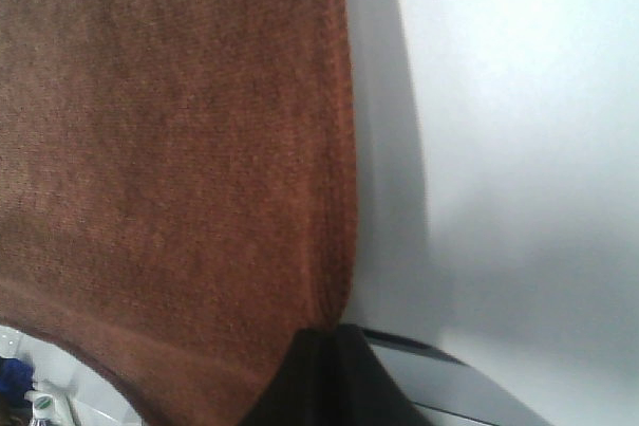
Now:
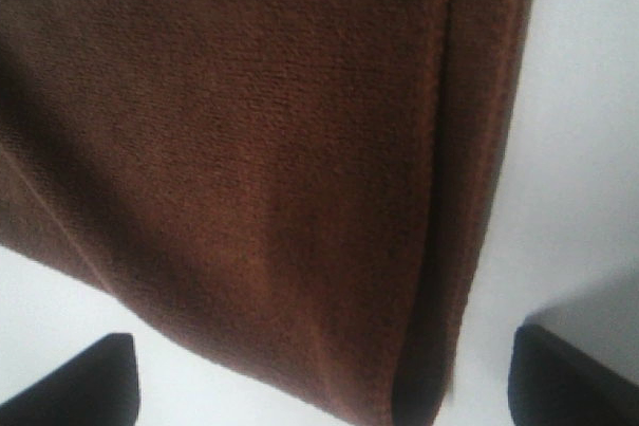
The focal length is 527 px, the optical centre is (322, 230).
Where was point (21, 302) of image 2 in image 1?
out of view
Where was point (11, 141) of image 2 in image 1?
out of view
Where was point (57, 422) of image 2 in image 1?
on the gripper
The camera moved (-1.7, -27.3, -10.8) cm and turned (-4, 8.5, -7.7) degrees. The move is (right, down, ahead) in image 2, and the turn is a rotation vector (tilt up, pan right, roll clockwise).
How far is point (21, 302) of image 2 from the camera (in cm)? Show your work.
Match in image 1: out of view, so can't triangulate
Depth ≈ 23.3 cm
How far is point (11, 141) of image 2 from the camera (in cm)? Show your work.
Match in image 1: out of view, so can't triangulate
Depth ≈ 16.7 cm
